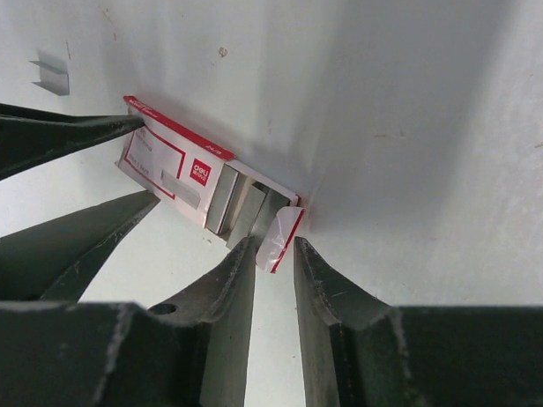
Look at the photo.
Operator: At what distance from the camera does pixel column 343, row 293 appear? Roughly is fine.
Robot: 8 cm.
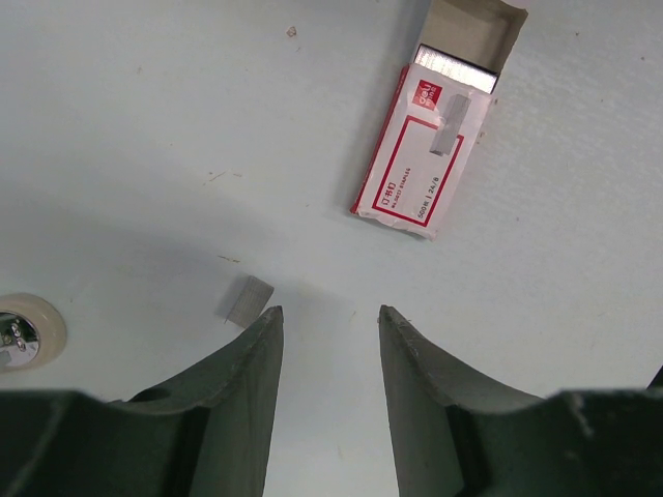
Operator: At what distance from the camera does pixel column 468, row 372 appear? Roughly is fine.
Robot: 8 cm.
